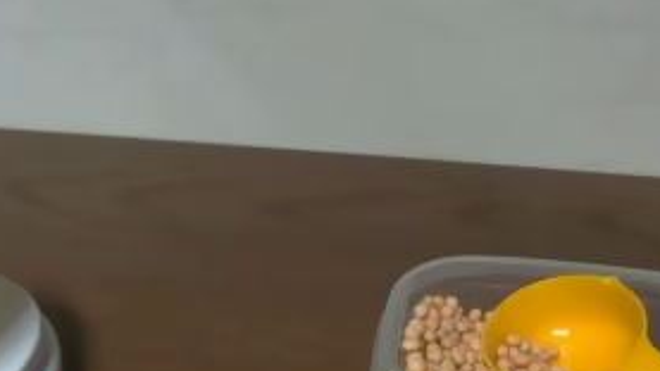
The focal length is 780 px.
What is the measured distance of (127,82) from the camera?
0.635 meters

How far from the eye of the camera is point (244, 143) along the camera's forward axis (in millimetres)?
643

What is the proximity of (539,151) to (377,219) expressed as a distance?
0.559 ft

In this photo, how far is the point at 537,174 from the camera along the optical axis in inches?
23.64

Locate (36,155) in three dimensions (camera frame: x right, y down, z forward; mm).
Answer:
(-229, -22, 617)

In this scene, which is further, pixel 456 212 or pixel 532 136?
pixel 532 136

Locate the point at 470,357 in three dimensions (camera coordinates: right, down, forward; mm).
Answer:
(57, 70, 306)

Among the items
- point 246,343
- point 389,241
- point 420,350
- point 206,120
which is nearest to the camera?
point 420,350

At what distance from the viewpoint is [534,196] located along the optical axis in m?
0.569

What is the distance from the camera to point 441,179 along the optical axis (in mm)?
587

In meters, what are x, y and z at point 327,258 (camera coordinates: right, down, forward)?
(-0.001, 0.045, 0.471)

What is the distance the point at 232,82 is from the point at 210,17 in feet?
0.168

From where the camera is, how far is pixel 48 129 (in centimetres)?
66.4

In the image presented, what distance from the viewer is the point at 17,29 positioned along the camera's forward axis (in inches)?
24.78

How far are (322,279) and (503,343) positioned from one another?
15.5 centimetres

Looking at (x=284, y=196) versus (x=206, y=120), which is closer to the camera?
(x=284, y=196)

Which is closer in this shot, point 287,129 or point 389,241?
point 389,241

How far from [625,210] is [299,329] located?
0.280 meters

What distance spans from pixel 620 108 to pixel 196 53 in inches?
12.95

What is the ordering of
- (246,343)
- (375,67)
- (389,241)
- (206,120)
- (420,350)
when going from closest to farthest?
1. (420,350)
2. (246,343)
3. (389,241)
4. (375,67)
5. (206,120)

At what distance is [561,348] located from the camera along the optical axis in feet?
1.045

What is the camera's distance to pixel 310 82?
2.013 ft

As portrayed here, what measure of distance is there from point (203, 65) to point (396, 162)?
0.555ft
